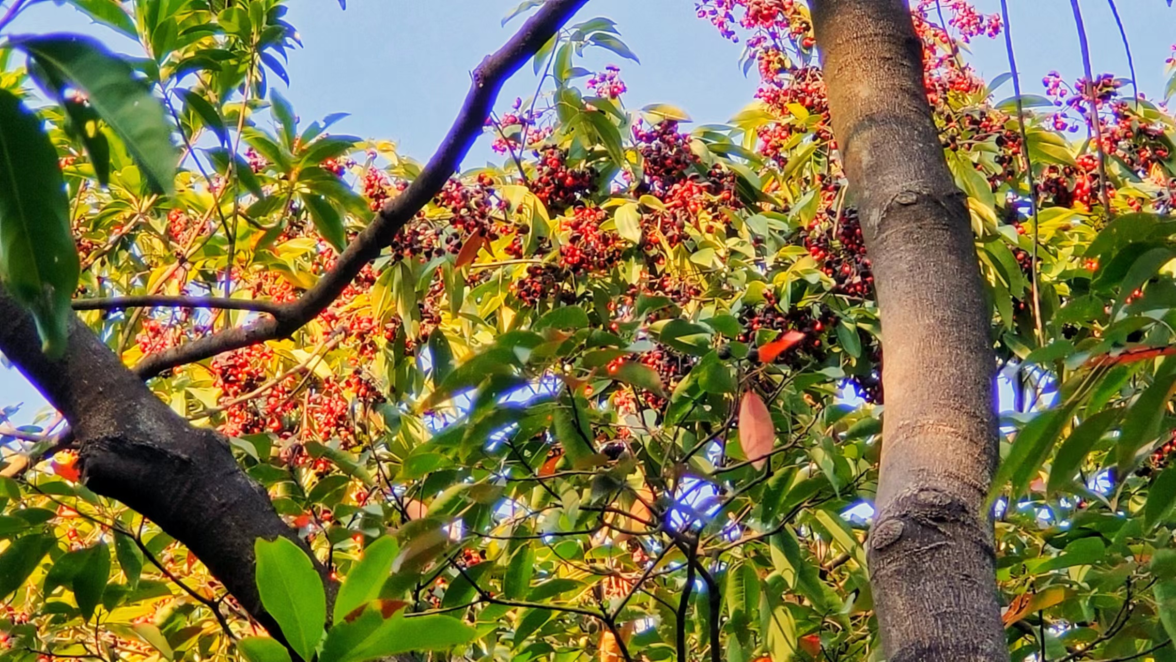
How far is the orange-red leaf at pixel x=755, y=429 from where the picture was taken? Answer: Around 1.78 metres.
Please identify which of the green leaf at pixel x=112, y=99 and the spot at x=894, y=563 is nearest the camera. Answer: The green leaf at pixel x=112, y=99.
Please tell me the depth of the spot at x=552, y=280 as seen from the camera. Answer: Around 2.59 metres.
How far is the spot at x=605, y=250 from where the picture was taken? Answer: Around 2.56 metres.
